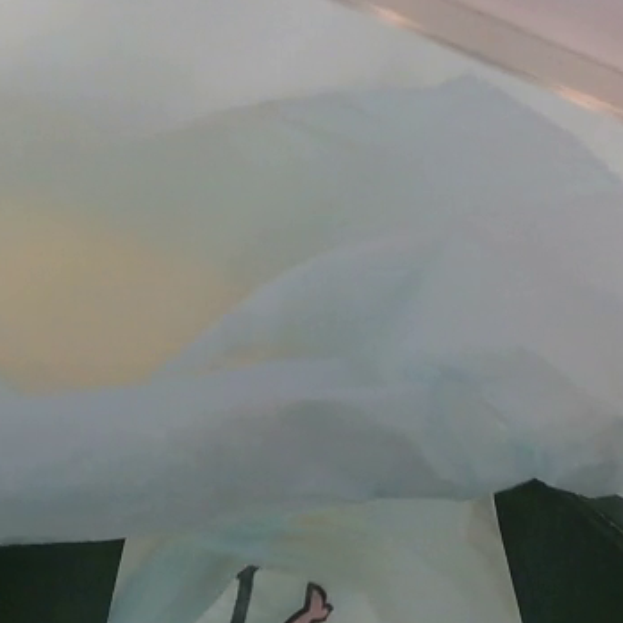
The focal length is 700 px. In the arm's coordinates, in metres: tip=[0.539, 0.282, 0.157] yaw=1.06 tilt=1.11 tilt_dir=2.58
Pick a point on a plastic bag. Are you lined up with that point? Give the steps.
Plastic bag: at (291, 307)
Where the gripper would land if lowered straight down: (286, 488)
Error right in the image ≈ 0.002 m
Error up in the image ≈ 0.069 m
Image right, in the arm's axes = (cos(yaw), sin(yaw)) = (cos(1.06), sin(1.06)) = (0.489, 0.872)
Image up, in the arm's axes = (-sin(yaw), cos(yaw)) = (-0.872, 0.489)
Move = error right × image right + error up × image up = 0.002 × (0.489, 0.872) + 0.069 × (-0.872, 0.489) = (-0.059, 0.035) m
Goal = tip + move = (0.539, 0.282) + (-0.059, 0.035) = (0.480, 0.317) m
Distance to move = √((-0.059)² + 0.035²) = 0.069 m
Lined up (within 0.02 m)? 0.069 ≥ 0.02, so no
